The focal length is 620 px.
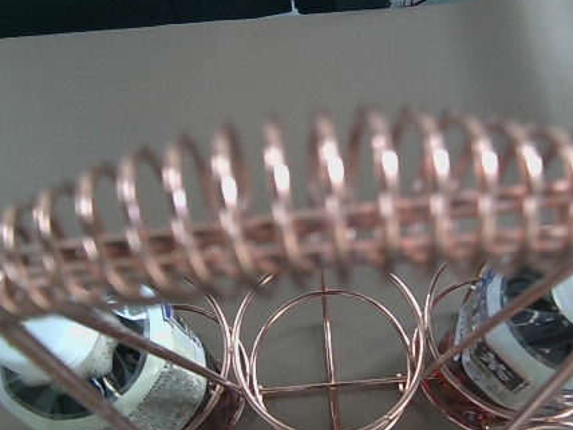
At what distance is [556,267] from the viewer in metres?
0.101

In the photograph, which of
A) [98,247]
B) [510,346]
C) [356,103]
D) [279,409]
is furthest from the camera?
[356,103]

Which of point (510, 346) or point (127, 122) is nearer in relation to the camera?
point (510, 346)

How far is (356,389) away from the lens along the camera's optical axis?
0.374m

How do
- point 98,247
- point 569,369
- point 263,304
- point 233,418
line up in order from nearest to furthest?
point 98,247
point 569,369
point 233,418
point 263,304

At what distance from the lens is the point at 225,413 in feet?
1.106

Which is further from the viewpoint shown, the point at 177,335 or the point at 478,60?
the point at 478,60

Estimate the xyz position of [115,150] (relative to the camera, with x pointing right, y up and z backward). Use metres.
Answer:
(-0.124, 0.046, -0.465)

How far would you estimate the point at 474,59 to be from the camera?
1.568 ft

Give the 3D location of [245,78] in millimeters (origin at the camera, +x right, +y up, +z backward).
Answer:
(-31, 104, -486)

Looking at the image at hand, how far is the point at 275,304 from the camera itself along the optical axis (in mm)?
401

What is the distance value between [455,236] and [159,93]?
41.9cm

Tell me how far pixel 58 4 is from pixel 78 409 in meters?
0.429

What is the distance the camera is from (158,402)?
0.238m

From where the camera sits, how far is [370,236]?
0.306ft

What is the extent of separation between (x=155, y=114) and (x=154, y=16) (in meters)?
0.137

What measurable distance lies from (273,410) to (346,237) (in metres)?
0.304

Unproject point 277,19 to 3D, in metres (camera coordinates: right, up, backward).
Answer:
(-0.006, 0.156, -0.510)

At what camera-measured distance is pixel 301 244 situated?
3.72 inches

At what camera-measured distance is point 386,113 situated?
1.515 ft

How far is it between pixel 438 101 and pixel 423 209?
1.280 feet

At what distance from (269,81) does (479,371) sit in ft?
0.980

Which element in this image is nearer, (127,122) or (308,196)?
(308,196)
